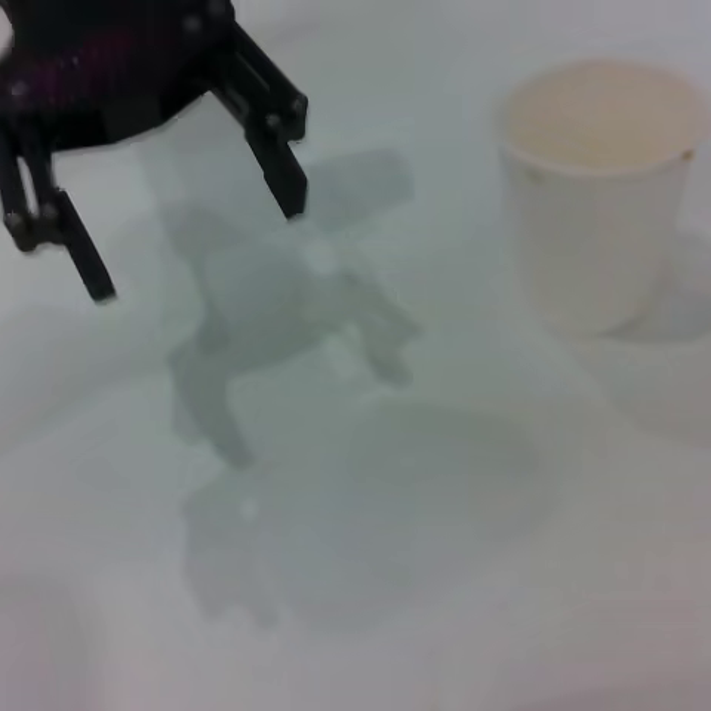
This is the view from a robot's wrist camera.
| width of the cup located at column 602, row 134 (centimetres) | 6.8 |
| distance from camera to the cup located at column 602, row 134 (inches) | 13.9 |
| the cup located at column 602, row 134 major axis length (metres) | 0.103 |
